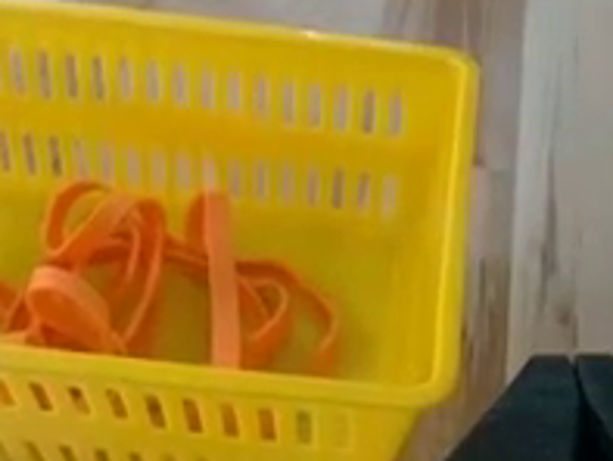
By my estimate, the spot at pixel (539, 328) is 261mm from the camera.
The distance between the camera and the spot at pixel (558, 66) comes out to 350mm.
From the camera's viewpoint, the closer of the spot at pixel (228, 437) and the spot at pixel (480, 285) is the spot at pixel (228, 437).
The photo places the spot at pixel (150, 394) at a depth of 192mm.
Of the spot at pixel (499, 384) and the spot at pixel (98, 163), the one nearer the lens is the spot at pixel (499, 384).
